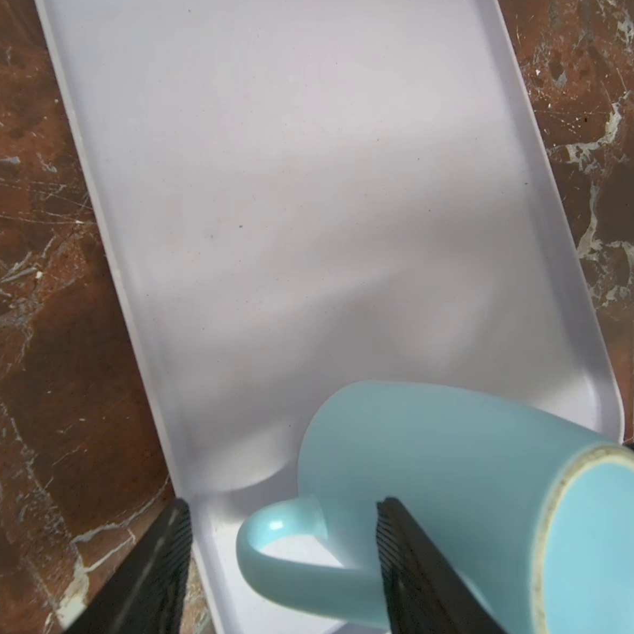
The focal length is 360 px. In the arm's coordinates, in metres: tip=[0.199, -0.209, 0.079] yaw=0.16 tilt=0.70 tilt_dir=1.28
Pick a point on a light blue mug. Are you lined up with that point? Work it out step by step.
Light blue mug: at (545, 511)
Where the gripper would land, going straight down: (226, 463)
Gap right in the image ≈ 0.051 m
Gap up in the image ≈ 0.007 m (measured parallel to the ground, though from here the point appears below the landing spot)
Image right, in the arm's axes = (cos(yaw), sin(yaw)) = (cos(0.16), sin(0.16)) = (0.987, 0.159)
Image up, in the arm's axes = (-sin(yaw), cos(yaw)) = (-0.159, 0.987)
Move = gap right * image right + gap up * image up = 0.051 * (0.987, 0.159) + 0.007 * (-0.159, 0.987) = (0.049, 0.015) m
Goal = tip + move = (0.199, -0.209) + (0.049, 0.015) = (0.248, -0.194) m
Distance to move = sqrt(0.049^2 + 0.015^2) = 0.051 m
Lined up (within 0.02 m)? 0.051 >= 0.02, so no
